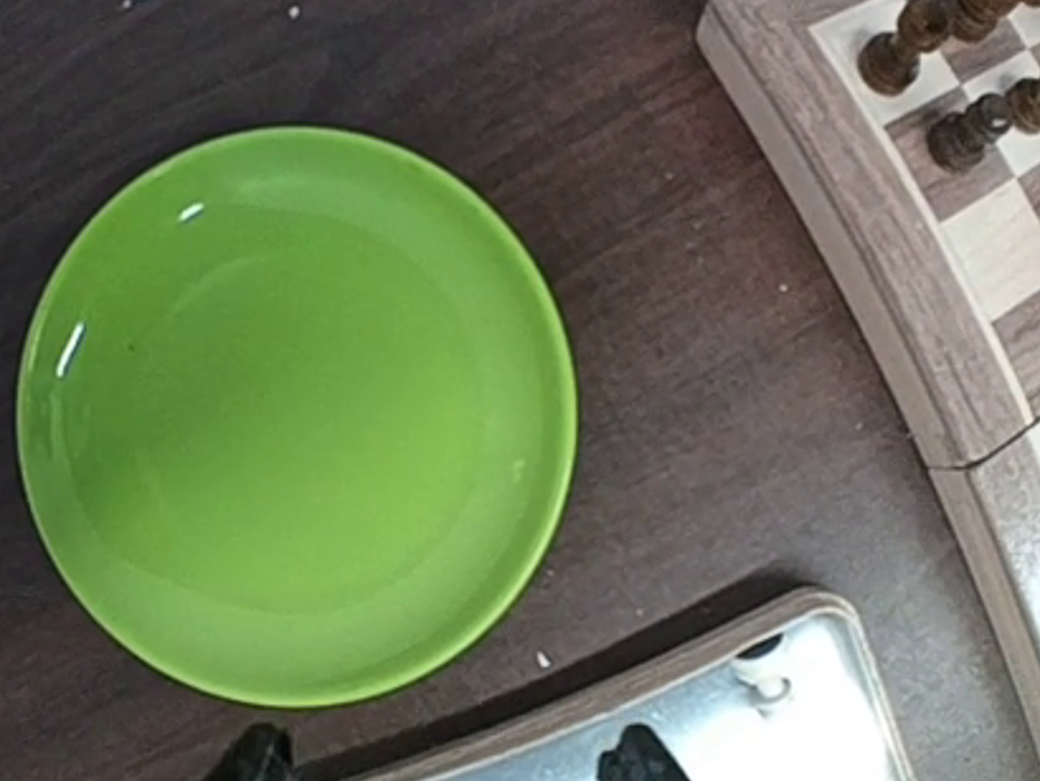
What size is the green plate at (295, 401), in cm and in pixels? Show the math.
Physical size ≈ 15.1 cm
Opposite edges: (296, 128), (296, 706)
Apparent size = 706 - 128 = 578 px
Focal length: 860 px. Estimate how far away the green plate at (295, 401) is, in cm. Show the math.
Distance from the camera = focal length × physical size / apparent size = 860 × 15.1 / 578 = 22.5 cm
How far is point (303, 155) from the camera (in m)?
0.223
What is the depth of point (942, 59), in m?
0.202
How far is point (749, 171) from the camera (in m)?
0.228
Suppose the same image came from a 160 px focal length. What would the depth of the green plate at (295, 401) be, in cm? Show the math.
Distance from the camera = focal length × physical size / apparent size = 160 × 15.1 / 578 = 4.2 cm
